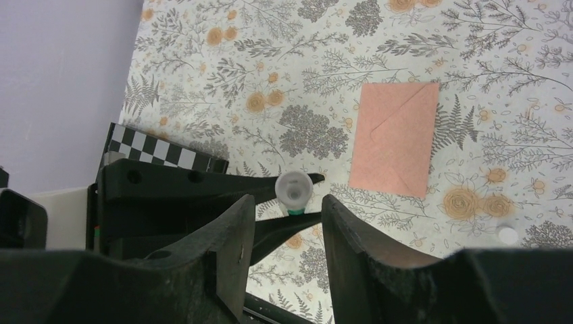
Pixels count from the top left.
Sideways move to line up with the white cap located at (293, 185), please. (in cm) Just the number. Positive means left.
-0.3
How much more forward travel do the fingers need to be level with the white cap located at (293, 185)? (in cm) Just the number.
1.1
